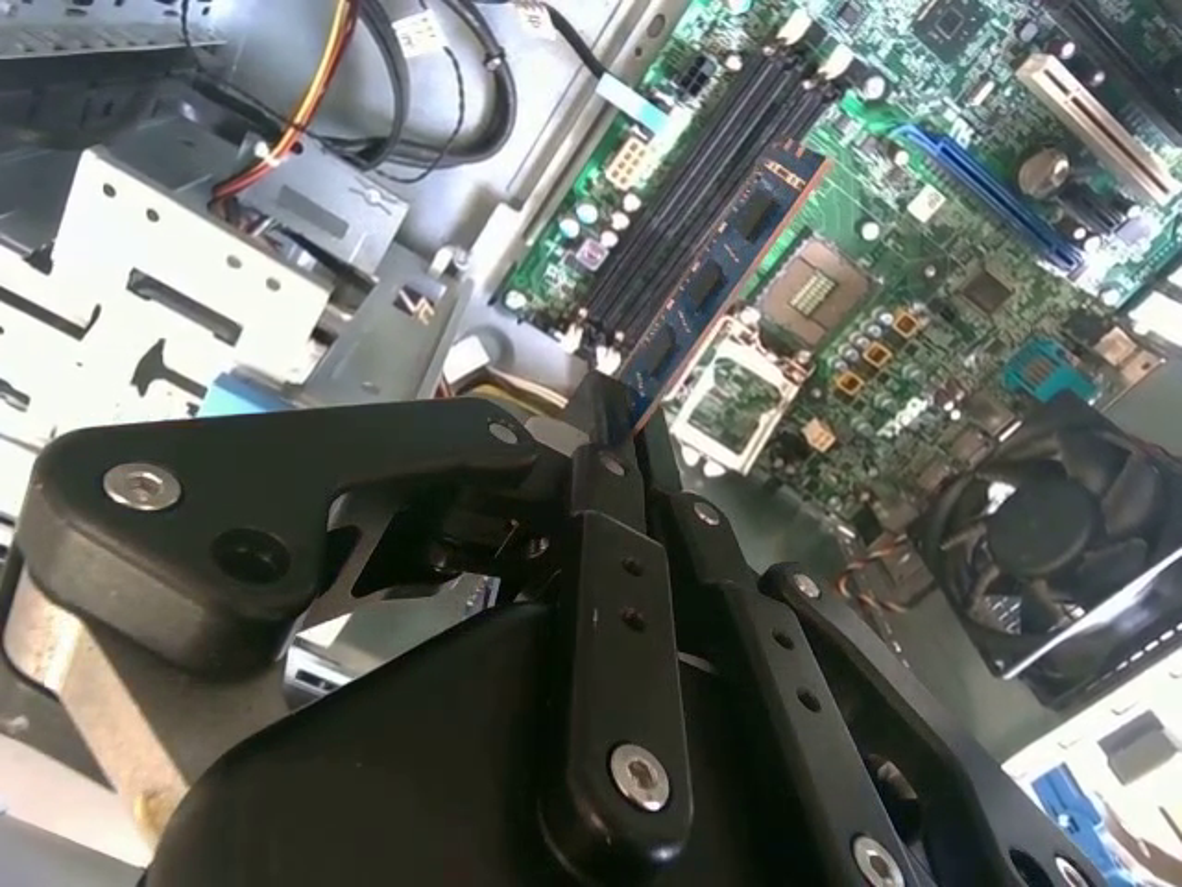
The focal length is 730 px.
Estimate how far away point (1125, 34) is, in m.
0.282
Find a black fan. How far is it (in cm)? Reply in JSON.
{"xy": [1064, 518], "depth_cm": 27.9}
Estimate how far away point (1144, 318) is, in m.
0.331
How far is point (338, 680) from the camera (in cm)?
24.7
